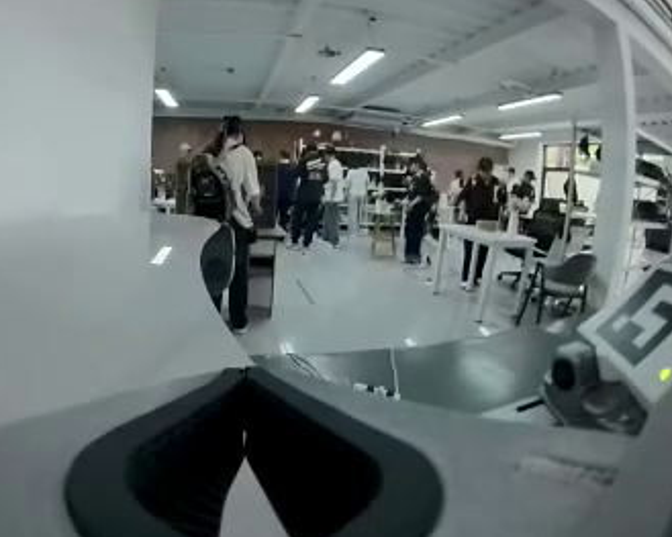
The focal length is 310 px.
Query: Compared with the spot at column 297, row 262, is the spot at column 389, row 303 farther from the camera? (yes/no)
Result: No
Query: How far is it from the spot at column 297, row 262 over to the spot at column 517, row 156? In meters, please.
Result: The estimated distance from the spot at column 517, row 156 to the spot at column 297, row 262 is 4.06 meters.
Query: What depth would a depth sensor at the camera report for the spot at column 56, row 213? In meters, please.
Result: The distance between the camera and the spot at column 56, row 213 comes out to 0.72 meters.
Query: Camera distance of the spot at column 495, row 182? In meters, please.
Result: The photo places the spot at column 495, row 182 at a depth of 3.62 meters.
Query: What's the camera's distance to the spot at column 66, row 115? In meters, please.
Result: Measured from the camera, the spot at column 66, row 115 is 0.70 meters away.
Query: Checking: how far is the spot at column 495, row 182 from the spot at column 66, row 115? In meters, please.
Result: The spot at column 495, row 182 and the spot at column 66, row 115 sit about 4.11 meters from each other.
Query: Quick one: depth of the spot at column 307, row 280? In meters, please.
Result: The distance between the camera and the spot at column 307, row 280 comes out to 3.55 meters.
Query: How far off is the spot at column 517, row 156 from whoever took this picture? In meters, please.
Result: From where the picture was taken, the spot at column 517, row 156 is about 4.86 meters away.
